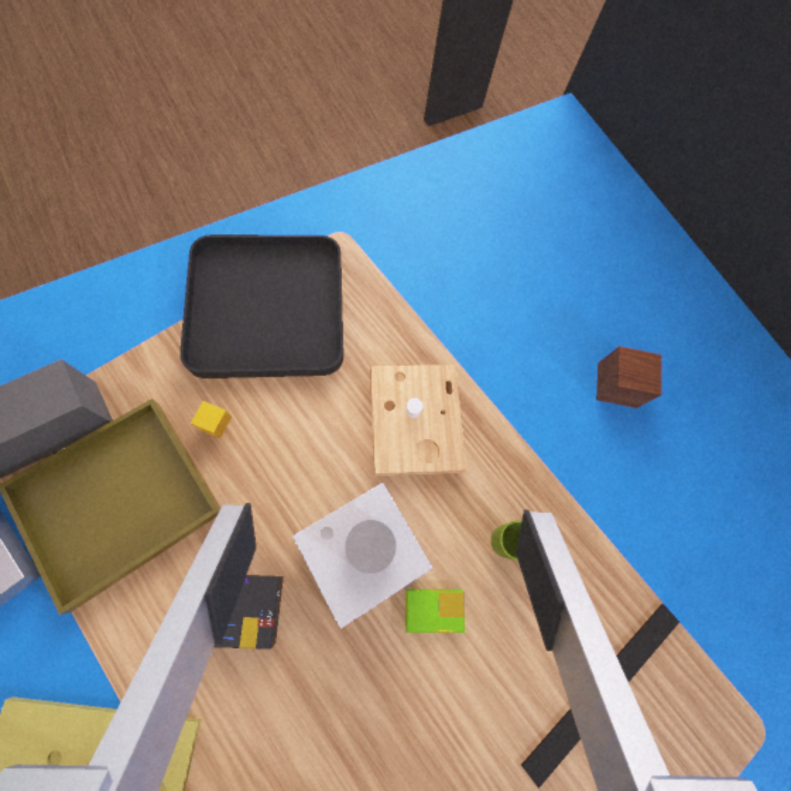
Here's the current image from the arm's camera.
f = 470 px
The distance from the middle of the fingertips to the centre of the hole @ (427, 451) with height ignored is 4.1 inches.
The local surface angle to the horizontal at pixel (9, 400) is 0 deg.
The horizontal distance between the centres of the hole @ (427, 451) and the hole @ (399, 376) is 3.2 inches.
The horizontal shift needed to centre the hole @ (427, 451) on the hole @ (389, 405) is 2.3 inches.
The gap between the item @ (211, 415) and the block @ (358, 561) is 4.9 inches.
